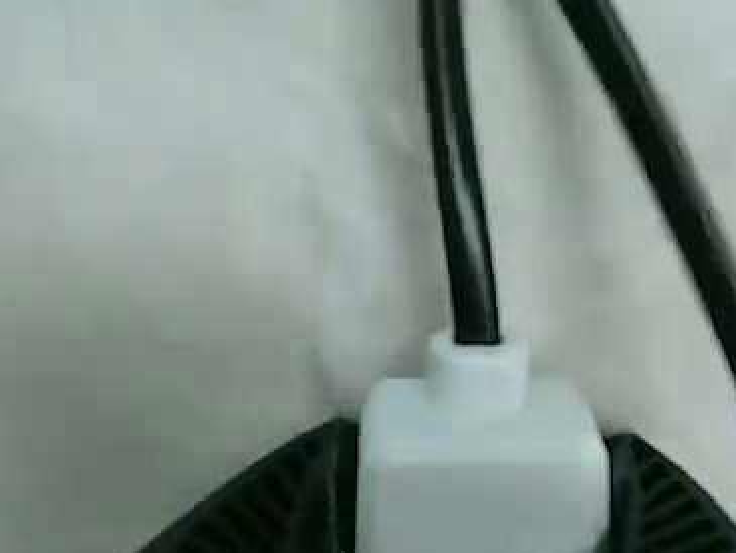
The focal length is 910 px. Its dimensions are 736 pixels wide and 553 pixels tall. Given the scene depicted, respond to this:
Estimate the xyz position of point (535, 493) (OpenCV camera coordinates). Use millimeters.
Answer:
(22, 28, 114)

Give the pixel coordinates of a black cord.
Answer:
(450, 120)

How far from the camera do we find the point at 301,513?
0.110 metres

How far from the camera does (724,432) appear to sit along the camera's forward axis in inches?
5.38

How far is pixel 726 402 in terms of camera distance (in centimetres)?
13.5

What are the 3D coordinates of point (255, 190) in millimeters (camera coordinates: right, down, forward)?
(-16, -12, 130)

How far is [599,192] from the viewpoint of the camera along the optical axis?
126 mm

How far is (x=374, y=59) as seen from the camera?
12.3cm

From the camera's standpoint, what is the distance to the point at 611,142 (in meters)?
0.124

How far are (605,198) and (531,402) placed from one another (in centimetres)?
3.1

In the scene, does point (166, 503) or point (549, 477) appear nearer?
point (549, 477)

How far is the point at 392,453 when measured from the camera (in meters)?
0.115

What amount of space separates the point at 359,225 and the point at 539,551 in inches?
2.03

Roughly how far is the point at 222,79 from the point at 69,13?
0.068 feet

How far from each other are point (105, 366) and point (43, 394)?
11mm

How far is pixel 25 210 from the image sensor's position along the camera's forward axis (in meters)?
0.135

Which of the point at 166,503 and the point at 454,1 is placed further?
the point at 166,503
